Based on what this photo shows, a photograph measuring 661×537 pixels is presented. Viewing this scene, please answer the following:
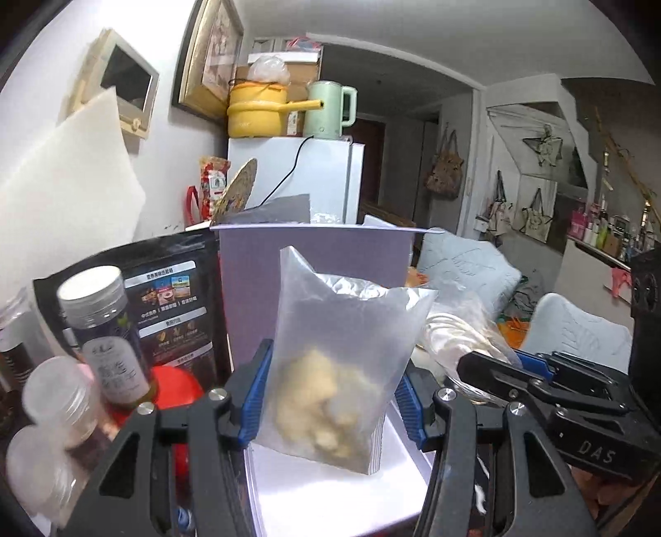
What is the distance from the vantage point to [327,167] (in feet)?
2.836

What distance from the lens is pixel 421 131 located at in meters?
2.607

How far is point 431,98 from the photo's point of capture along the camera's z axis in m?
1.915

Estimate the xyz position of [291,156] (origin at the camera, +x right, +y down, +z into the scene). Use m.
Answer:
(-0.134, -0.439, 0.822)

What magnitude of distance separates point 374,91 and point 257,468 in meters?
2.968

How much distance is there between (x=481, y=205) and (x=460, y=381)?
2.010m

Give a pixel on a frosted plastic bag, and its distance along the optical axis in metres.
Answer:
(343, 364), 0.093 metres

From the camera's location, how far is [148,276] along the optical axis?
0.700 ft

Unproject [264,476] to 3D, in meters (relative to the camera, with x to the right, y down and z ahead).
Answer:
(-0.081, 0.245, 0.238)

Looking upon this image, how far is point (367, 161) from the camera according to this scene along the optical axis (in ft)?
11.382

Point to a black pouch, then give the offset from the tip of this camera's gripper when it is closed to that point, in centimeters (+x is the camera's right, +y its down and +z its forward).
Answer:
[165,298], offset (-17.3, -1.5, 9.8)

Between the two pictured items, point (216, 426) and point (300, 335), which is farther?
point (300, 335)

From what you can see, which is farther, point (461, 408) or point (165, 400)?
point (165, 400)

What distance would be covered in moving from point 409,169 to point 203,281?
327.2 centimetres

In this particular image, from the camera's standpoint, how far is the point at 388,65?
4.573 ft

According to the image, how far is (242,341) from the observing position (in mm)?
278

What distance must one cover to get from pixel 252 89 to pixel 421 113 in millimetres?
2475

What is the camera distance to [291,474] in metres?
0.249

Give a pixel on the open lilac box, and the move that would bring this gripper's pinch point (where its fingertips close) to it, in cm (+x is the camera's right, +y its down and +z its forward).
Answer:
(331, 488), offset (0.2, 22.0, 10.2)
